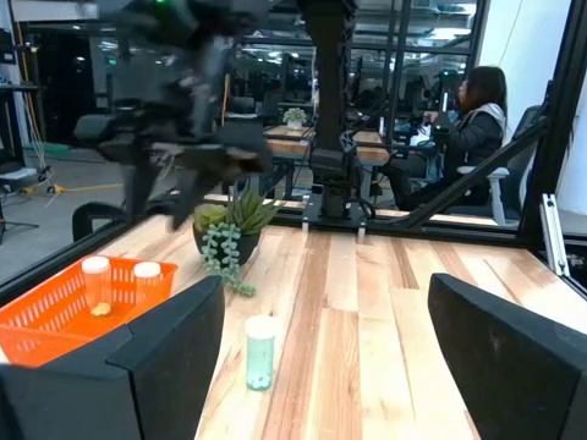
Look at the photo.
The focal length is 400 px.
Of the table @ 323,287 and the point at 151,235, the shallower in depth is the table @ 323,287.
The vector from the table @ 323,287 to the point at 541,280 has a length of 0.347 metres.
From the look of it, the point at 365,410 is 0.332 metres from the camera.
From the lens, the point at 363,275 is about 0.587 metres away.
The real-world distance between the point at 365,410 and the point at 151,235 is approximately 0.490 metres.
Relative to the camera, the point at 530,207 sits at a depth of 0.720 metres.
The camera is separated from the point at 541,280 by 0.605 metres.
